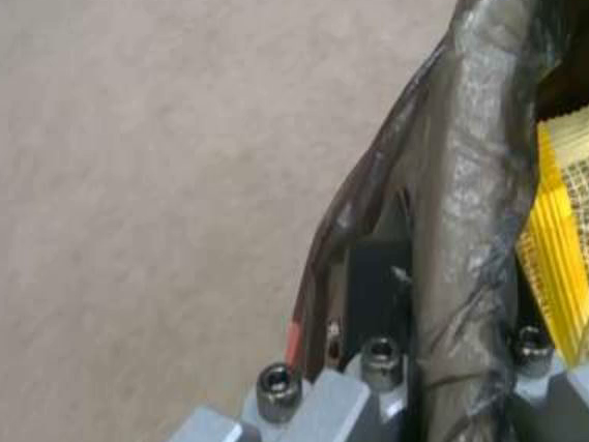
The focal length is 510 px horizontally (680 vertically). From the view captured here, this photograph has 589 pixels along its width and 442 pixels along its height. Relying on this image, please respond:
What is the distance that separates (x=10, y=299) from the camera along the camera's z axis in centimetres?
56.7

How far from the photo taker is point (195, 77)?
0.698 m

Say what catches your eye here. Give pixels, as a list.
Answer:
- bin (472, 152)

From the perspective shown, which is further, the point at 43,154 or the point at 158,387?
the point at 43,154

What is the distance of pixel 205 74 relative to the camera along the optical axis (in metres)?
0.698

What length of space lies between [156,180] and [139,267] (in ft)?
0.303

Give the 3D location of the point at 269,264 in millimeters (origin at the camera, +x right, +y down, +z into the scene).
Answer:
(-24, 34, 530)

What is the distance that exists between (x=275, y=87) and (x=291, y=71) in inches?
1.13

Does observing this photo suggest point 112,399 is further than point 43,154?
No

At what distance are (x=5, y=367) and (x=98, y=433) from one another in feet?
0.405

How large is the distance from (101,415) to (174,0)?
499mm

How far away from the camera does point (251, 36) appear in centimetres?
72.8

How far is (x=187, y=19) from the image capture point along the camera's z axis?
0.770 metres

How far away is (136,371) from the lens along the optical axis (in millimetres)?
501

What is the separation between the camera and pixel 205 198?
0.591m

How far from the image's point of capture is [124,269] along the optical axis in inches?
22.11

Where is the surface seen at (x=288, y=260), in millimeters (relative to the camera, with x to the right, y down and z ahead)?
(-5, 31, 528)
